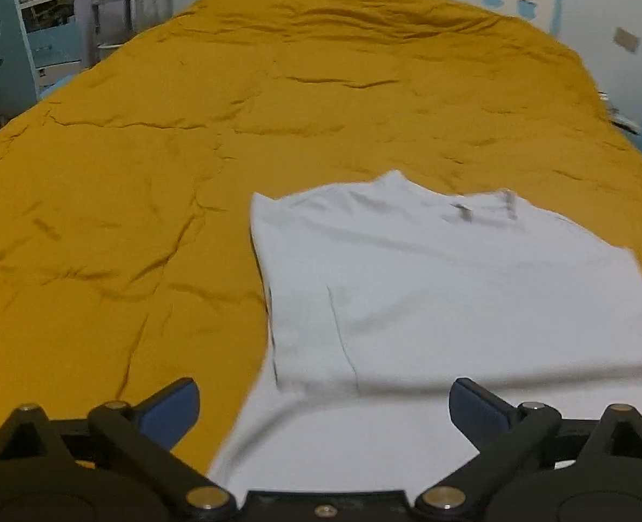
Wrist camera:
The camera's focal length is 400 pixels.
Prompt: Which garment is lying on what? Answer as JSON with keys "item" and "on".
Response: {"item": "white shirt", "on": "mustard bed cover"}

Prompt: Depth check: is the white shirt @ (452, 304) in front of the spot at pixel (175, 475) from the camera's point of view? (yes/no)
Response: No.

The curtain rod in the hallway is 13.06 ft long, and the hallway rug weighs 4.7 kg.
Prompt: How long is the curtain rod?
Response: The curtain rod is 13.06 ft long.

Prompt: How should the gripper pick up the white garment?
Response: Pinch a folded edge gently, lift slowly.

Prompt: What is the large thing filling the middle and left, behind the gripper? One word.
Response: Bedspread

